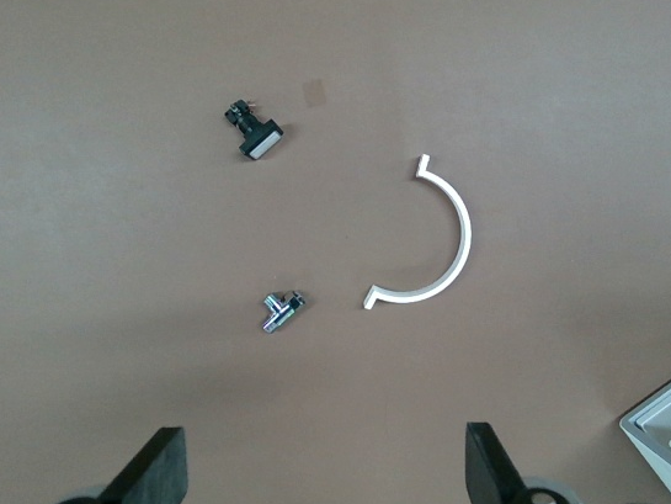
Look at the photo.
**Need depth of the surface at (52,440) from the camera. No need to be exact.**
25 inches

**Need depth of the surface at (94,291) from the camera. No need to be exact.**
24 inches

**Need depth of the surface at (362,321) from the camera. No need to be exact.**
23 inches

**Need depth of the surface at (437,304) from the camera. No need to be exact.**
23 inches

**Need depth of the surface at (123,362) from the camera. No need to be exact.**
24 inches

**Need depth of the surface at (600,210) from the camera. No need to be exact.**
22 inches

